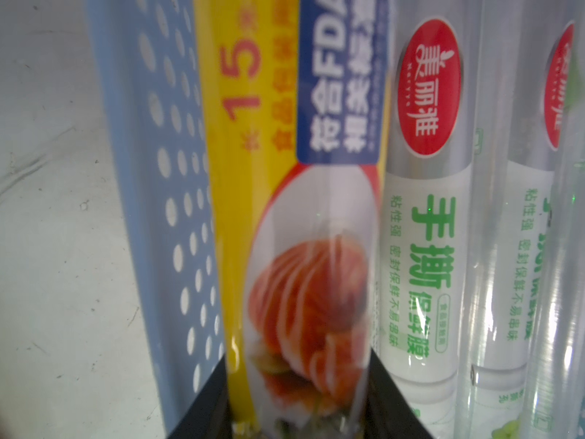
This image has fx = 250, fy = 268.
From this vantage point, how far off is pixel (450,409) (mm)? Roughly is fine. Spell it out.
One hundred forty-one millimetres
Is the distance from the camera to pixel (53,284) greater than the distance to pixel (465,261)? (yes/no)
Yes
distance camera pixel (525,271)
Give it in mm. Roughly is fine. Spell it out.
One hundred twenty-seven millimetres
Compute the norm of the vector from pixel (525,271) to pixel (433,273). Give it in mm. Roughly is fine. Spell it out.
Fifty-five millimetres
